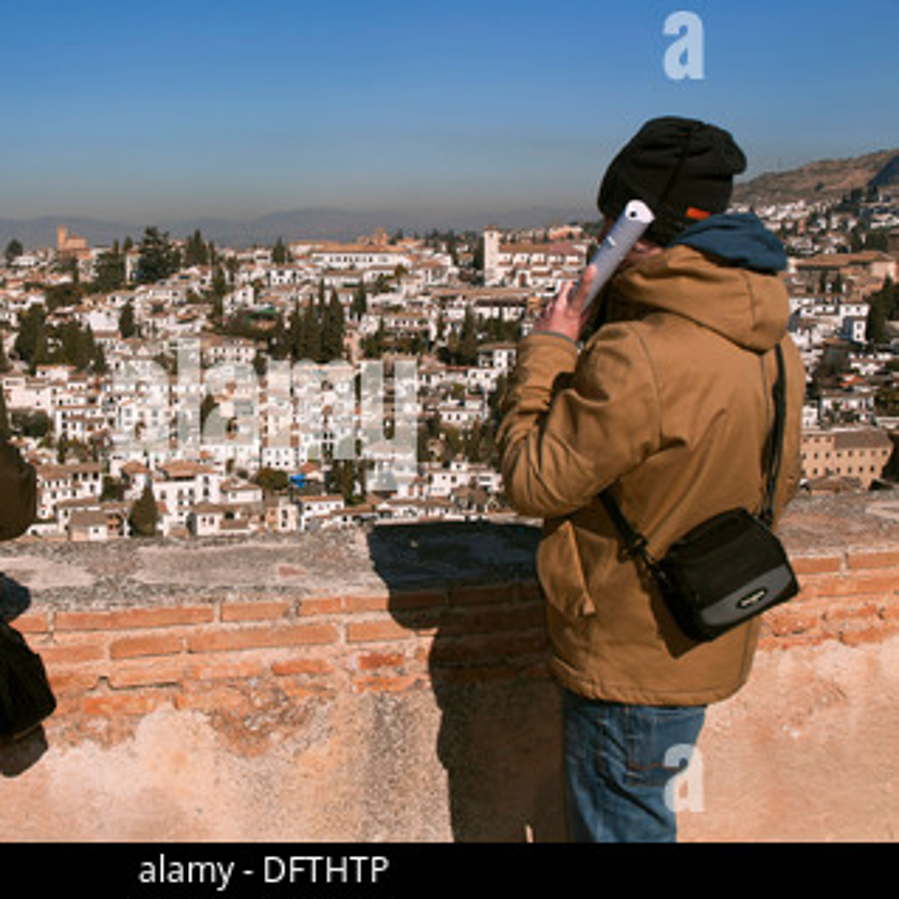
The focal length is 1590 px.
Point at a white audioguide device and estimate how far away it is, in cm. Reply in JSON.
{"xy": [618, 243], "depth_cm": 238.0}
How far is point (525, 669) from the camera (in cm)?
310.1
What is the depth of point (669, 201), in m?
2.373
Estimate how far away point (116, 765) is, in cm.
293.9
